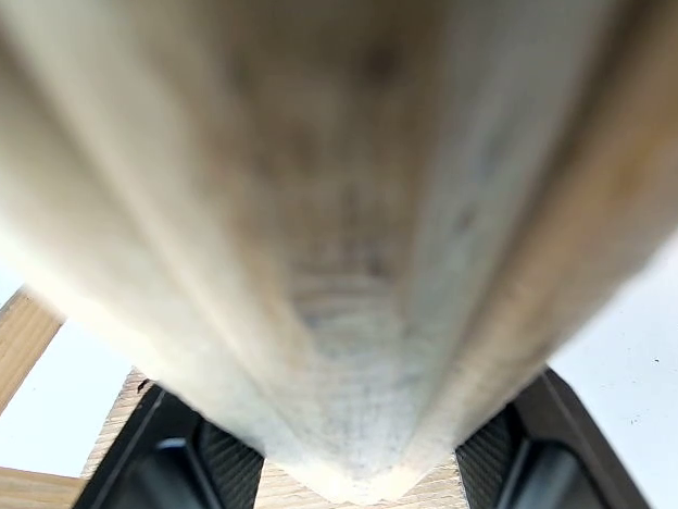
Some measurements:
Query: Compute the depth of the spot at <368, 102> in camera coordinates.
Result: 3.3 centimetres
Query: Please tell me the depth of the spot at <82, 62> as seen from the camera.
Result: 3.4 centimetres
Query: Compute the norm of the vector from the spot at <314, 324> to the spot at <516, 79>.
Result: 3.6 centimetres
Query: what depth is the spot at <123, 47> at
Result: 3.3 centimetres
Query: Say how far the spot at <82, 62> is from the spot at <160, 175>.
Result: 1.2 centimetres
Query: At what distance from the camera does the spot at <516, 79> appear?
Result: 3.3 centimetres
